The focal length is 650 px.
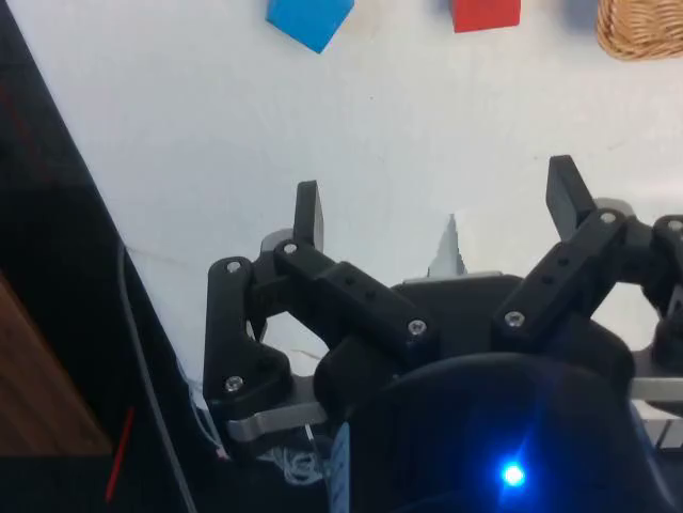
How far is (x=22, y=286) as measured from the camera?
1.578 metres

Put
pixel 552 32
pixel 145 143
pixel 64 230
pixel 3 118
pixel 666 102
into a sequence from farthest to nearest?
pixel 64 230 → pixel 3 118 → pixel 145 143 → pixel 666 102 → pixel 552 32

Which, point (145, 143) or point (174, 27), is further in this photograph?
point (145, 143)

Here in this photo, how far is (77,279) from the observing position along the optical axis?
1.565 m

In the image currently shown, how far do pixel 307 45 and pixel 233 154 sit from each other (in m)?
0.170

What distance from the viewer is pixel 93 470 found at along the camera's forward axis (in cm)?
117.9

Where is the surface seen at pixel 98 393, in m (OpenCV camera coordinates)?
(-0.469, 0.241, 1.252)

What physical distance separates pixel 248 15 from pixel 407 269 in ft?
1.112

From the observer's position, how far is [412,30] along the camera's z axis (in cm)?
55.0

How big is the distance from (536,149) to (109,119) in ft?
1.349

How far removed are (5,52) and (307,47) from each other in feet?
3.793

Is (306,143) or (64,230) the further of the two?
(64,230)

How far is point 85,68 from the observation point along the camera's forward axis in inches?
23.07

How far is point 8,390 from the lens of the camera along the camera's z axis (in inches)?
39.73

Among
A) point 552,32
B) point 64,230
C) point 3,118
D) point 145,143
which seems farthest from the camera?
point 64,230

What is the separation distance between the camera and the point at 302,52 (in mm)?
567

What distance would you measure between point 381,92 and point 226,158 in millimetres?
170

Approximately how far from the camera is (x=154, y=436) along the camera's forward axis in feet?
3.909

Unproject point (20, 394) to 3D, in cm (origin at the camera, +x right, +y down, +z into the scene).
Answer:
(-50.2, 19.7, 101.8)

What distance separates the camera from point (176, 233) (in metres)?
0.727

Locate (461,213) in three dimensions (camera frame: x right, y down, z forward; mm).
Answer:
(126, -59, 695)

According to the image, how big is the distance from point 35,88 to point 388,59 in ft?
3.925
